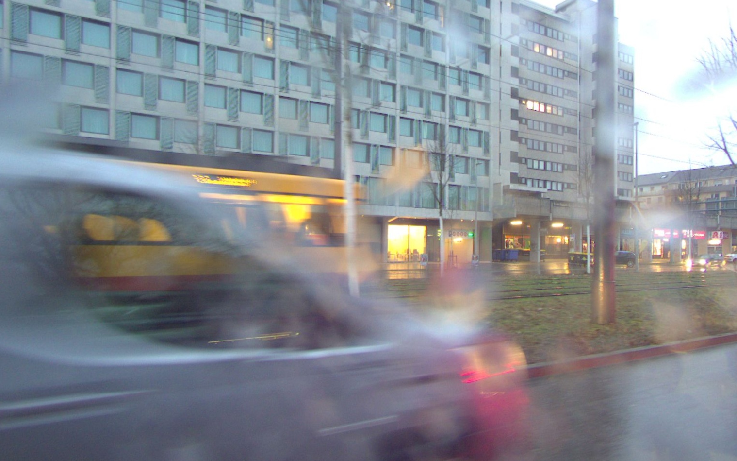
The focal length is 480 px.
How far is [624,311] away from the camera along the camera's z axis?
9327 mm

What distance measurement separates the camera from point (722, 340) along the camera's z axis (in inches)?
288

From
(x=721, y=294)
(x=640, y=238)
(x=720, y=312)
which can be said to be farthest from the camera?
(x=640, y=238)

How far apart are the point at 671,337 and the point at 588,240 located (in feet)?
6.65

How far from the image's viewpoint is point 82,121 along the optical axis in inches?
1278

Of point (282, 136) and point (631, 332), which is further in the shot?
point (282, 136)

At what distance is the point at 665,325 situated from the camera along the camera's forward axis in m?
7.81

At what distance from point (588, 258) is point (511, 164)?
58882mm

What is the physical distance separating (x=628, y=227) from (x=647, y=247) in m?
5.10

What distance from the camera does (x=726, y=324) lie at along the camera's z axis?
805 centimetres

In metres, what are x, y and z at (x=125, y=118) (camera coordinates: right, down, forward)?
(-16.74, -7.41, 33.32)

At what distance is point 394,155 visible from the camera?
44.0 metres

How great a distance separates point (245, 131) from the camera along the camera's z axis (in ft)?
122

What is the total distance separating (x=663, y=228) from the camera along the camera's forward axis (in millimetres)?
66079

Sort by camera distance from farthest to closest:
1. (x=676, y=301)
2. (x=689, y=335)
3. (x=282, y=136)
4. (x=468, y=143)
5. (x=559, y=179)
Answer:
(x=559, y=179) > (x=468, y=143) > (x=282, y=136) > (x=676, y=301) > (x=689, y=335)

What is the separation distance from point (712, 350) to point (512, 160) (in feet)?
198

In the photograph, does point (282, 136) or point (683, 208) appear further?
point (282, 136)

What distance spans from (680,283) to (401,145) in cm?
3095

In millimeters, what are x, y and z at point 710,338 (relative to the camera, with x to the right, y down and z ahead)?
(5266, 1595, 7252)

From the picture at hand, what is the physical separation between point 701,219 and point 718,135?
230 feet

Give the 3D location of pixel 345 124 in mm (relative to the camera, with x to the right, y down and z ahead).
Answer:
(-286, -1272, 5984)

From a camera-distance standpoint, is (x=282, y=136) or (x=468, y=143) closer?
(x=282, y=136)

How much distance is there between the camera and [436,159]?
20.4 m
